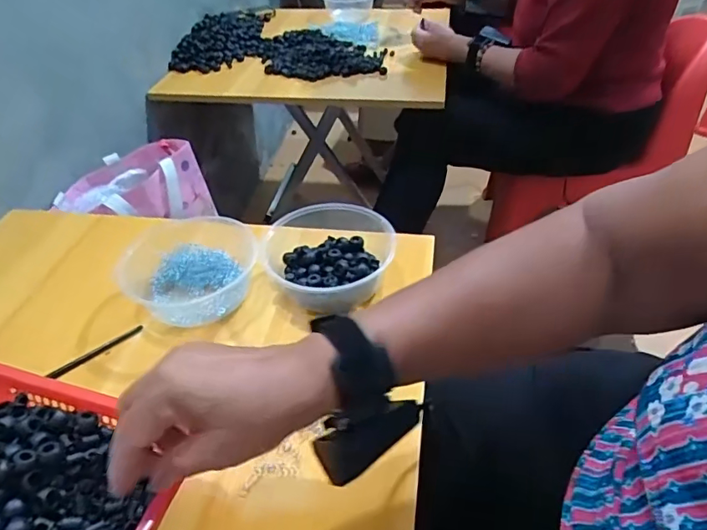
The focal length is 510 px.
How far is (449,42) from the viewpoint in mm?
1032

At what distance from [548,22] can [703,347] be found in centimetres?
78.8

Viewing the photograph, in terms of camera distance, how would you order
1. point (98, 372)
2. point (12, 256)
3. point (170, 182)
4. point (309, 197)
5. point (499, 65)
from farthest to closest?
point (309, 197)
point (499, 65)
point (170, 182)
point (12, 256)
point (98, 372)

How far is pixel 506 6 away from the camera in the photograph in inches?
49.04

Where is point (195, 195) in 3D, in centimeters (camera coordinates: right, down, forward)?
(-27.6, -12.1, 88.2)

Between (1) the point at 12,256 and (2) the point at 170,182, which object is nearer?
(1) the point at 12,256

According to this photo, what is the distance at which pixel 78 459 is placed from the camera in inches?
14.42

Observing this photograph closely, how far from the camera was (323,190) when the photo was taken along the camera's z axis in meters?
1.711

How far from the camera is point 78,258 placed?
0.682 metres

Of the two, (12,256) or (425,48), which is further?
(425,48)

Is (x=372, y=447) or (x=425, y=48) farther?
(x=425, y=48)

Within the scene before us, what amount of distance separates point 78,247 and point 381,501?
0.534 meters

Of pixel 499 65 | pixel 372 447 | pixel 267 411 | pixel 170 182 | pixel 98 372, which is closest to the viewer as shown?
pixel 267 411

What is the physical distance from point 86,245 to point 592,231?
2.072 ft

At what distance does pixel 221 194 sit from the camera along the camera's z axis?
143.8 centimetres

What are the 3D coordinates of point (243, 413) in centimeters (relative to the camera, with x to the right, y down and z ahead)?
(-6.0, 8.1, 27.7)

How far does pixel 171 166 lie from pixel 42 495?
0.582 m

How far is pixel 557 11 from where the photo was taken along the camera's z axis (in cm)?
86.8

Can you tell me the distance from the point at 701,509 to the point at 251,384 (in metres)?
0.229

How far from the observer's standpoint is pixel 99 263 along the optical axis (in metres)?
0.681

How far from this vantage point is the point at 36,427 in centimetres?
37.0

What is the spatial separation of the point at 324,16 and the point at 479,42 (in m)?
0.552

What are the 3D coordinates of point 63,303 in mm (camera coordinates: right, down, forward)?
(-380, 51, 663)
